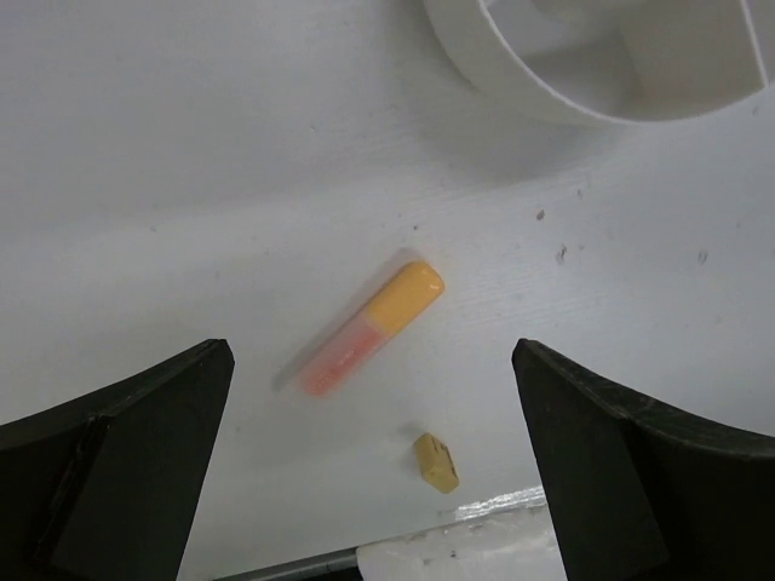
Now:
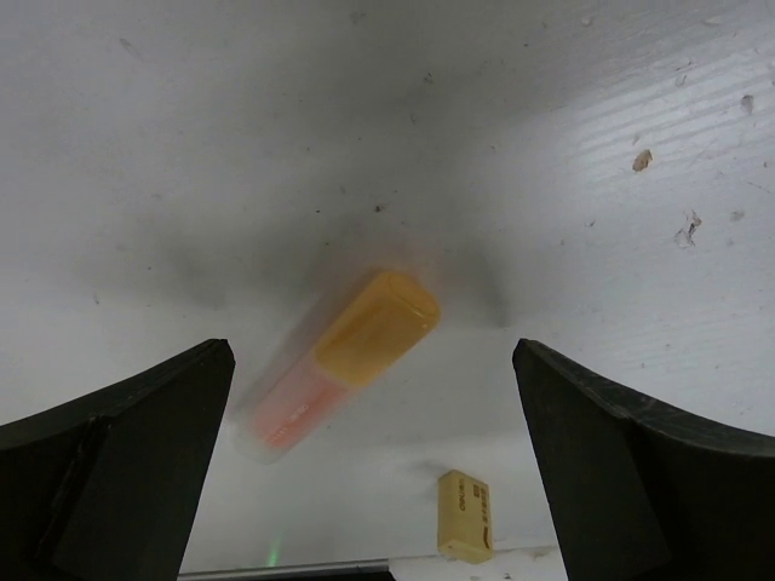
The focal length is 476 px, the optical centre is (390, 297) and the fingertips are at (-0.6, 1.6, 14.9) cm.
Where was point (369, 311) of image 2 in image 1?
[408, 280]
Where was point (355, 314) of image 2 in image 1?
[398, 282]
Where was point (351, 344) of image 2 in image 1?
[394, 301]
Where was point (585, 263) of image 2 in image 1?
[515, 267]
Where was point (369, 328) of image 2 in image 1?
[406, 291]
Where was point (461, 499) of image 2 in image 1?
[435, 447]
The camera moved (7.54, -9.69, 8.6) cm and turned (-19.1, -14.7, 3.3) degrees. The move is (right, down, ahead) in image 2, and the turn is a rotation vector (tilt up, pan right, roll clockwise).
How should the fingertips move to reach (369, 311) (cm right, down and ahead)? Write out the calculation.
In image 1: (408, 280)
Lens distortion: small
Corrected for the turn = (408, 280) rotated by (19.1, 14.7, -3.3) degrees = (535, 102)
Parallax in y = 102 - 311 = -209 px
Pixels from centre = 102 - 297 = -195 px
Depth = (focal length * move down - pixels from centre * move ahead) / parallax = (476 * (-9.69) - (-195) * 8.6) / (-209) = (-4612.44 - (-1677)) / (-209) = -2935.44 / (-209) = 14.0 cm
Right of the camera = (x - centre x) * depth / focal length = (369 - 390) * 14.0 / 476 = -0.6 cm
Down from the camera = (y - centre y) * depth / focal length = (311 - 297) * 14.0 / 476 = 0.4 cm
Offset = (right, down, depth) - fingertips = (-0.6, 0.4, 14.0) - (-0.6, 1.6, 14.9) = (0.0, -1.2, -0.9) cm
Would closing now pinch that exact spot? maybe
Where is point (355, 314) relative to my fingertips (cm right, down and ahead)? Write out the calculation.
In image 1: (398, 282)
Lens distortion: small
Corrected for the turn = (398, 282) rotated by (19.1, 14.7, -3.3) degrees = (524, 106)
Parallax in y = 106 - 314 = -208 px
Pixels from centre = 106 - 297 = -191 px
Depth = (focal length * move down - pixels from centre * move ahead) / parallax = (476 * (-9.69) - (-191) * 8.6) / (-208) = (-4612.44 - (-1642.6)) / (-208) = -2969.84 / (-208) = 14.3 cm
Right of the camera = (x - centre x) * depth / focal length = (355 - 390) * 14.3 / 476 = -1.1 cm
Down from the camera = (y - centre y) * depth / focal length = (314 - 297) * 14.3 / 476 = 0.5 cm
Offset = (right, down, depth) - fingertips = (-1.1, 0.5, 14.3) - (-0.6, 1.6, 14.9) = (-0.5, -1.1, -0.6) cm
Would closing now pinch that exact spot? maybe
